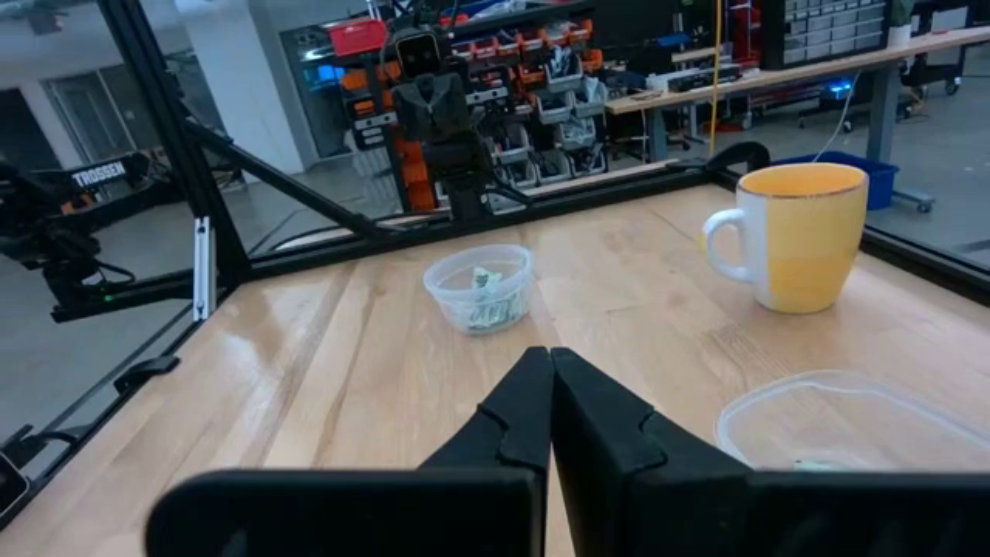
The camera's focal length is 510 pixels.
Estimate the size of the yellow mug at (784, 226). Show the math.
Physical span ≈ 12.2 cm
Edge pixels: (775, 310), (791, 164)
Span in the image = sqrt((791 - 775)^2 + (310 - 164)^2) = 147 px
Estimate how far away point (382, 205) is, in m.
2.85
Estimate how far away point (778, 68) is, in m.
2.29
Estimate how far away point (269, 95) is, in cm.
489.9
